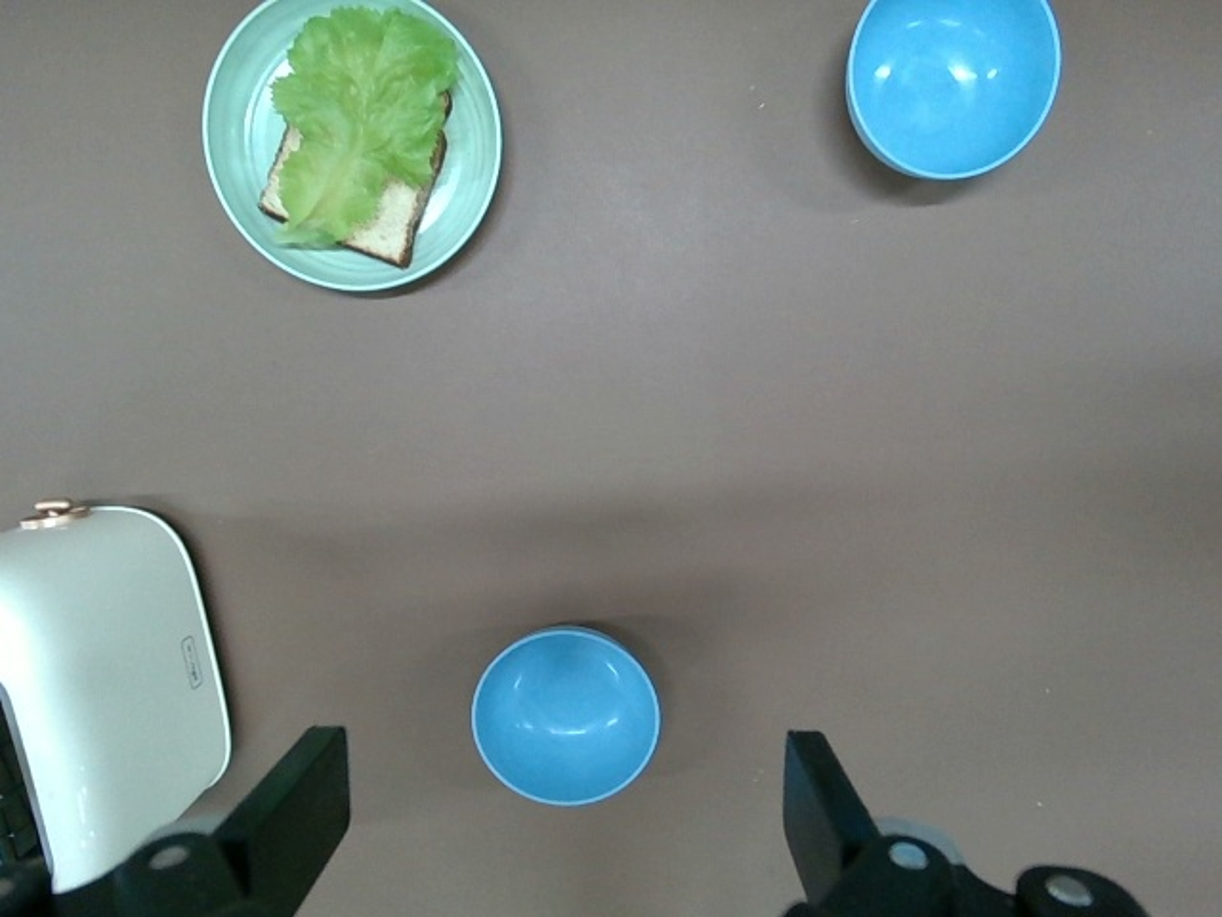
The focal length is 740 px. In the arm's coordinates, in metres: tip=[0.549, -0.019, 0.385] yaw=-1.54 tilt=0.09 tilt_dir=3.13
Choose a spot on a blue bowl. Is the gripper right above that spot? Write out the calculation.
Blue bowl: pixel (566, 717)
Where the gripper would land: (605, 455)
Gap right in the picture ≈ -0.035 m
Gap up in the picture ≈ -0.203 m
Picture right, in the arm's axes = (cos(yaw), sin(yaw)) = (cos(-1.54), sin(-1.54)) = (0.031, -1.000)
Picture up, in the arm's axes = (-sin(yaw), cos(yaw)) = (1.000, 0.031)
Move = gap right × picture right + gap up × picture up = -0.035 × (0.031, -1.000) + (-0.203) × (1.000, 0.031) = (-0.204, 0.029) m
Target = tip + move = (0.549, -0.019) + (-0.204, 0.029) = (0.345, 0.010) m
Length of the move = √((-0.204)² + 0.029²) = 0.206 m
Lined up (within 0.02 m)? 0.206 ≥ 0.02, so no
